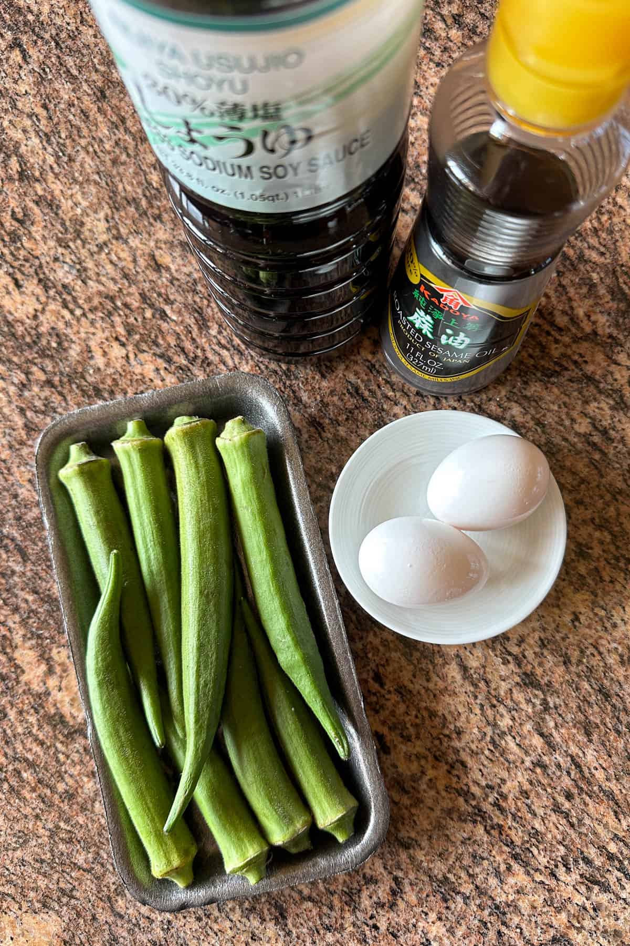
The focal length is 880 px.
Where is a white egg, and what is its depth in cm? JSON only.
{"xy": [420, 562], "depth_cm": 35.5}
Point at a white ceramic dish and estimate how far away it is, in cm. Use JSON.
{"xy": [404, 494], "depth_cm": 39.9}
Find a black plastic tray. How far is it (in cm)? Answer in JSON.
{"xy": [315, 600], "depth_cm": 38.5}
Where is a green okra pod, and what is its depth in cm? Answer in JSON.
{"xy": [201, 590], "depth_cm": 37.7}
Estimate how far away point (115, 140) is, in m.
0.416
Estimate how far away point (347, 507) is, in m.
0.393
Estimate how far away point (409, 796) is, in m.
0.401
